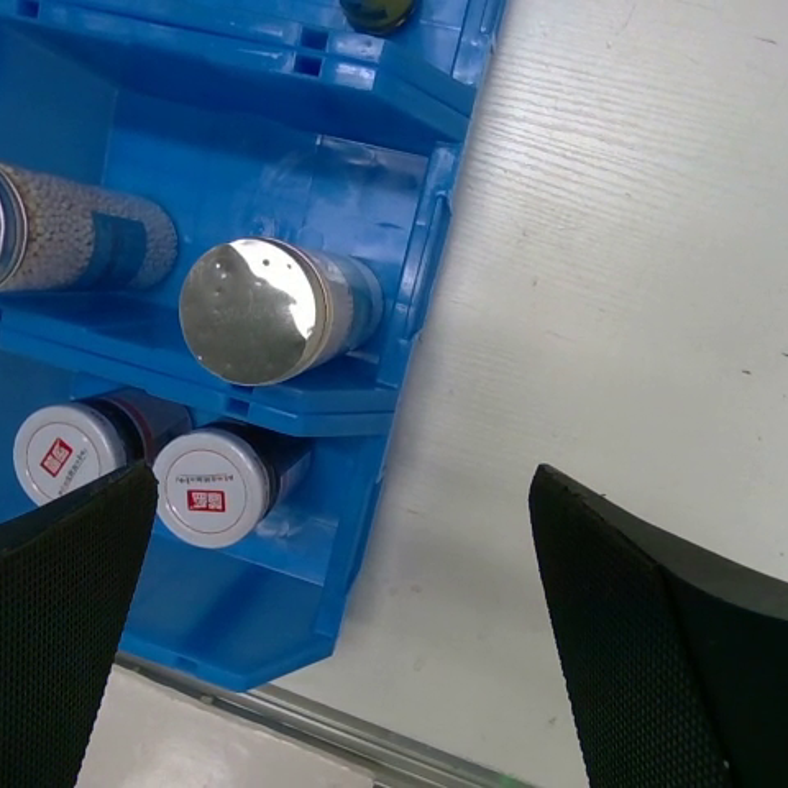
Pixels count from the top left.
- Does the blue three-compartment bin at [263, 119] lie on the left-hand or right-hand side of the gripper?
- left
